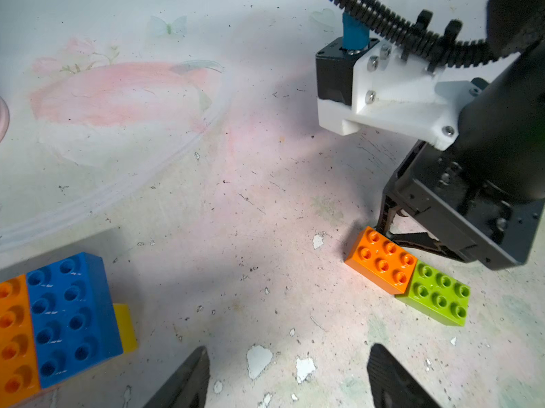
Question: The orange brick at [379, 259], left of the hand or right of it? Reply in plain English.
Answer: Right, I think.

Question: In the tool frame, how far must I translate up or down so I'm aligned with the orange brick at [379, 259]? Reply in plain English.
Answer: You'd move 0.022 m down.

